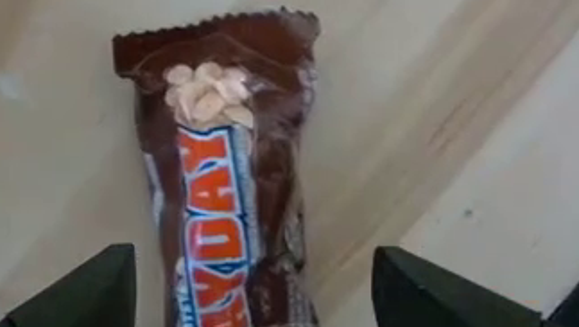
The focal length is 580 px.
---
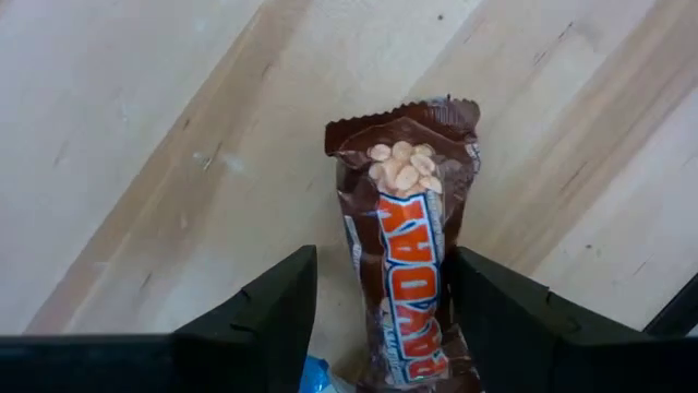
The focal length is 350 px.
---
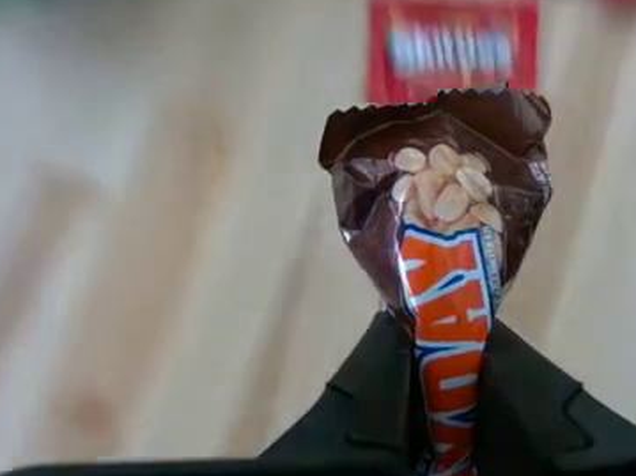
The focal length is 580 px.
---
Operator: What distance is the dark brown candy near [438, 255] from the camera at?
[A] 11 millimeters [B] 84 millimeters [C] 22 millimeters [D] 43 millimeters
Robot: [B]
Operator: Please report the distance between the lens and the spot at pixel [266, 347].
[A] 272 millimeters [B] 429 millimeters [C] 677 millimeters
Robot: [A]
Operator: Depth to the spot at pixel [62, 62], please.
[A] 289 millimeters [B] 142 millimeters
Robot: [A]
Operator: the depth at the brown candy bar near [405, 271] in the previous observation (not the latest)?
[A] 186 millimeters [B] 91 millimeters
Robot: [B]
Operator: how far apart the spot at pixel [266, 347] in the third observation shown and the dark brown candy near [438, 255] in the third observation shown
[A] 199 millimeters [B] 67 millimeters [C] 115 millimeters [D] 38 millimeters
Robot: [A]
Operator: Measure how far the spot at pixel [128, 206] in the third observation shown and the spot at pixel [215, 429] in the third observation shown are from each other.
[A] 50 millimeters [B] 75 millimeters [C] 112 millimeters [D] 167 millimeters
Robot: [C]
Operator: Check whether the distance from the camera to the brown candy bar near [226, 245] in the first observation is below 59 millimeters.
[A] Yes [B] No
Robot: [B]
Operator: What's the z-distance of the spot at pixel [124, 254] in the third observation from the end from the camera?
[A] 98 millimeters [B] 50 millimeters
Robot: [A]
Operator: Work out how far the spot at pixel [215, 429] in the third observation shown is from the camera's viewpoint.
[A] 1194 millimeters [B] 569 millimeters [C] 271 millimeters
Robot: [C]
